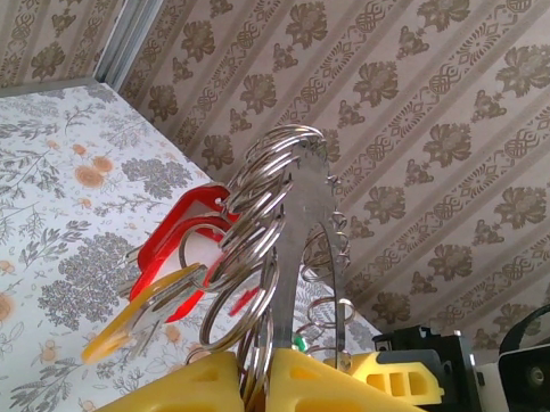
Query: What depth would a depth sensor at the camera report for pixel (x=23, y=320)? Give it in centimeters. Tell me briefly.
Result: Measured from the camera, pixel (x=23, y=320) is 40.6cm away.
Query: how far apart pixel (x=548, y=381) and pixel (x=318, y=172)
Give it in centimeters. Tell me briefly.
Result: The distance from pixel (x=548, y=381) to pixel (x=318, y=172) is 15.0cm.
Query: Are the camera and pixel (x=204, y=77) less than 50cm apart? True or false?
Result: false
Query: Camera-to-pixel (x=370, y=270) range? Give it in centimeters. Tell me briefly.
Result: Pixel (x=370, y=270) lies at roughly 79.3cm from the camera.
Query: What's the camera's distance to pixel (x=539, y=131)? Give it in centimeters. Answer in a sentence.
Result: As far as I can tell, pixel (x=539, y=131) is 63.9cm from the camera.
